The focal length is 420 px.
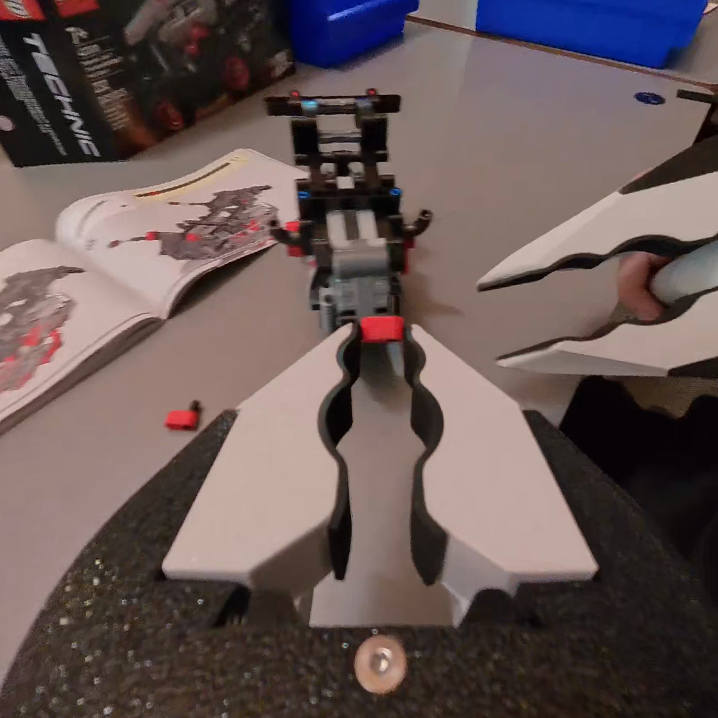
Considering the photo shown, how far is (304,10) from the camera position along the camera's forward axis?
0.508 metres

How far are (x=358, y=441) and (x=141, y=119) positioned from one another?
37.5 cm

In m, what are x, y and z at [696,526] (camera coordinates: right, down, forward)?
(0.161, 0.080, 0.187)

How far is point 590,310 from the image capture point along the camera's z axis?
278 millimetres

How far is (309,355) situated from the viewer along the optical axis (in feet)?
0.390

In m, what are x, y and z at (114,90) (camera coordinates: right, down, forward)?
(-0.203, -0.224, 0.378)

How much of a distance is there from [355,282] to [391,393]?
3.16 inches

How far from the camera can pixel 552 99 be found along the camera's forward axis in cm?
48.9

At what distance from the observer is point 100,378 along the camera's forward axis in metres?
0.254

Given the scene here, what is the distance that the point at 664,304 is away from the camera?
8.18 inches

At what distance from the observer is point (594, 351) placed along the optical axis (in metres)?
0.162

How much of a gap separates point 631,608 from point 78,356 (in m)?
0.280

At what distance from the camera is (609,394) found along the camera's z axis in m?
0.255

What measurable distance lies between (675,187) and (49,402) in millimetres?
320

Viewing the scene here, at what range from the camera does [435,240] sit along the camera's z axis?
0.328m

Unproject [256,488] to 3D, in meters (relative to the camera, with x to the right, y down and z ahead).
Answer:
(-0.018, 0.024, 0.078)

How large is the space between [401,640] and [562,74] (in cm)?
67.7
